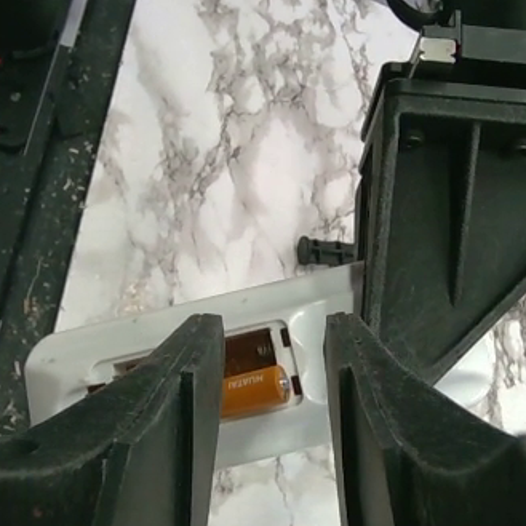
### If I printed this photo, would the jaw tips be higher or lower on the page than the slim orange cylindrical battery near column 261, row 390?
higher

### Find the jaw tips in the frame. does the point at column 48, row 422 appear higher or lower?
lower

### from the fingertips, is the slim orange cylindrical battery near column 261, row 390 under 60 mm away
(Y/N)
Y

